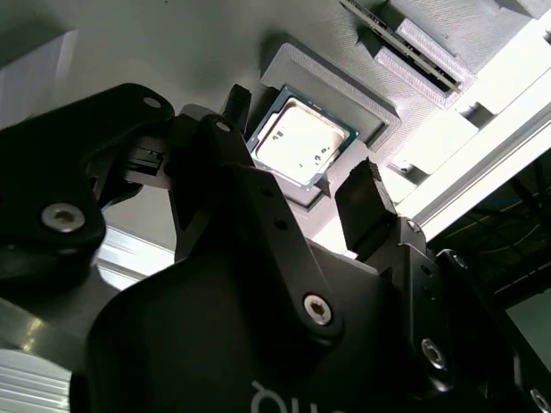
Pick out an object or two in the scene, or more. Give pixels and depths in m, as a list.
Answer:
- cpu (303, 139): 0.147 m

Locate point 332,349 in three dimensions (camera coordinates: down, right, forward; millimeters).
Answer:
(27, 11, 66)

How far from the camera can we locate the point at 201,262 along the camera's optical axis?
0.075 meters

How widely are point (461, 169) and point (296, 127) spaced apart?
9.6 cm

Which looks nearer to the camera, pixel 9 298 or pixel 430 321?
pixel 9 298

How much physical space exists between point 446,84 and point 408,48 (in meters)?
0.019

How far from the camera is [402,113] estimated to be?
0.154m

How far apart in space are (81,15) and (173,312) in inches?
4.91

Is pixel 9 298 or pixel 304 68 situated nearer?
pixel 9 298

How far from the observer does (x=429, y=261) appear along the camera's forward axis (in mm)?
108

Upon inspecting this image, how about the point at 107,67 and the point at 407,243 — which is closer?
the point at 407,243

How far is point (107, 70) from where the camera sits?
143 millimetres

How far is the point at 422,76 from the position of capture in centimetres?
12.0

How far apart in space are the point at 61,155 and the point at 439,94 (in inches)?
4.61

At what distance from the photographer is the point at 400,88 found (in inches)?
5.75

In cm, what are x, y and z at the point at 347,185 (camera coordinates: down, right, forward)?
(-1.0, 3.2, 15.8)

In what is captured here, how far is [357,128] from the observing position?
148 millimetres

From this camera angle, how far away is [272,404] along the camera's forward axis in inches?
2.27
